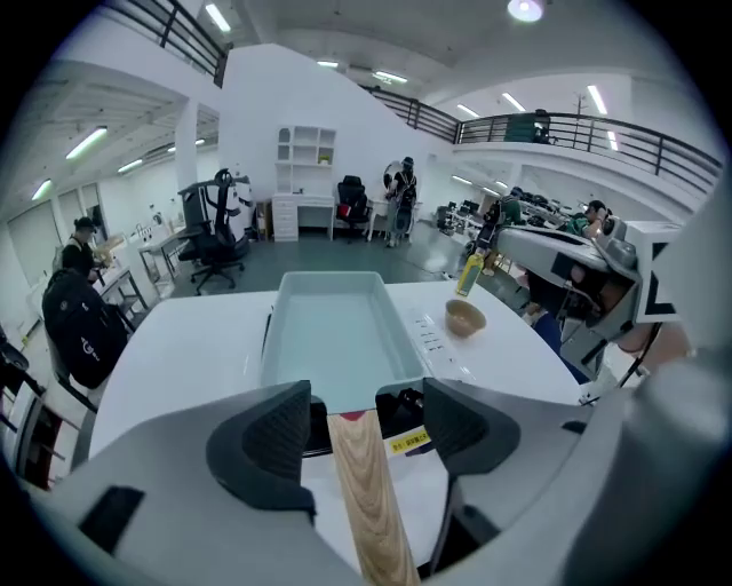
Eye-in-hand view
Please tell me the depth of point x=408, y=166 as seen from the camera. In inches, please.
Approx. 92.8in.
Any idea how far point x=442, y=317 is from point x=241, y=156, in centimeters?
Approx. 358.4cm.
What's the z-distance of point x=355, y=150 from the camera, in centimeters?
Approx. 253.0cm.
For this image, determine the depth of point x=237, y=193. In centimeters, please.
Approx. 185.5cm.
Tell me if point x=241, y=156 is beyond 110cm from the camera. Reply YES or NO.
YES.
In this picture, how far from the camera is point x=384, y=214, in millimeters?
Approx. 3054mm.
